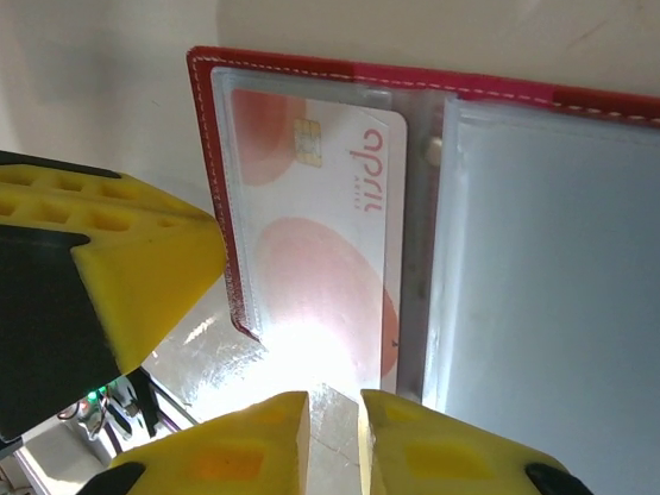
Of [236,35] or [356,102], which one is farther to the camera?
[236,35]

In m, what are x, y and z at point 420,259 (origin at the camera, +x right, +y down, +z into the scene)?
(0.020, 0.003, 0.104)

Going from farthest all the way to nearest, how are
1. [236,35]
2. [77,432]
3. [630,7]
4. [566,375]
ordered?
[77,432] → [236,35] → [566,375] → [630,7]

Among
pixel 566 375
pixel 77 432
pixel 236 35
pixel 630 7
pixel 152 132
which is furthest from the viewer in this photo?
pixel 77 432

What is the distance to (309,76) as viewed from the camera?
0.108 m

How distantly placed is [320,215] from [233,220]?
41mm

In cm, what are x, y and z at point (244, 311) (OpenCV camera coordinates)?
(-3.2, 2.4, 17.4)

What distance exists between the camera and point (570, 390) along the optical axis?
0.091 meters

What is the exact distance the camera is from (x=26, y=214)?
105 mm

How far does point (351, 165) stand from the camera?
0.348ft

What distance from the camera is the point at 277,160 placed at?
0.122 meters

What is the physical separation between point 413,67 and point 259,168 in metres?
0.052

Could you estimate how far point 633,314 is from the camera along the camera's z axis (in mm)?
77

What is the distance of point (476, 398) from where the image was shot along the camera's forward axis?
0.356 feet

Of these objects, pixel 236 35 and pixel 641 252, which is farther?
pixel 236 35

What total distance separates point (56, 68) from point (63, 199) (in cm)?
13.2

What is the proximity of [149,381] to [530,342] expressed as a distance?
11.40 inches

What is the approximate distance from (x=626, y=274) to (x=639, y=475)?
4.2 cm

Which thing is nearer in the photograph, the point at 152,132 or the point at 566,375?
the point at 566,375

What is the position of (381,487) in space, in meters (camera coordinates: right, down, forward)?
(0.007, 0.032, 0.062)

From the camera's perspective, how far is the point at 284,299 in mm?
149

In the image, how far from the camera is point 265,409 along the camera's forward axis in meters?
0.081

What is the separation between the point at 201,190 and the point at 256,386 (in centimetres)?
9.1
